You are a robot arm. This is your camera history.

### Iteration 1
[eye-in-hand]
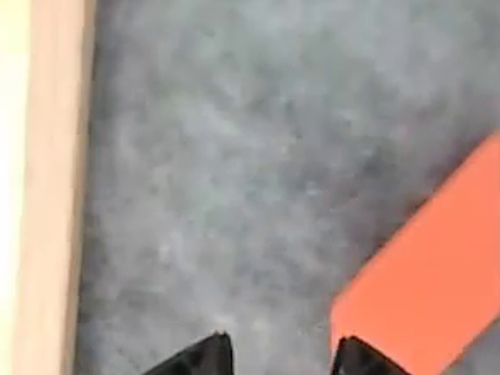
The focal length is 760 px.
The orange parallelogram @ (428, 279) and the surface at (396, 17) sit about 53 mm from each other.

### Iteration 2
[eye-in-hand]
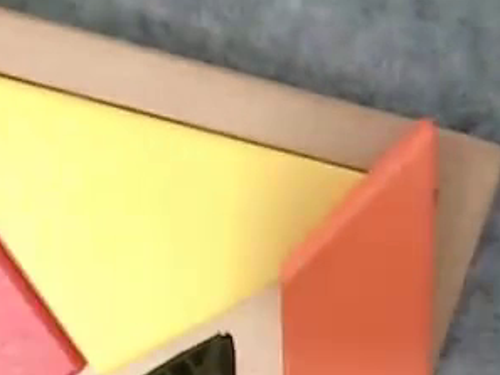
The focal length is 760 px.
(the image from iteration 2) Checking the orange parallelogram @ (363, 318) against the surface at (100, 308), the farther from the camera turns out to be the surface at (100, 308).
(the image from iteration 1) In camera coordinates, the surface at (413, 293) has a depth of 156 mm.
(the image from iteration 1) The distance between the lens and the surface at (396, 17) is 155 mm.
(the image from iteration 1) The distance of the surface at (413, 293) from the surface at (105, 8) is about 85 mm.
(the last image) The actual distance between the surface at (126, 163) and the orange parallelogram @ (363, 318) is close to 48 mm.
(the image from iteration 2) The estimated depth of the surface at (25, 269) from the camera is 137 mm.
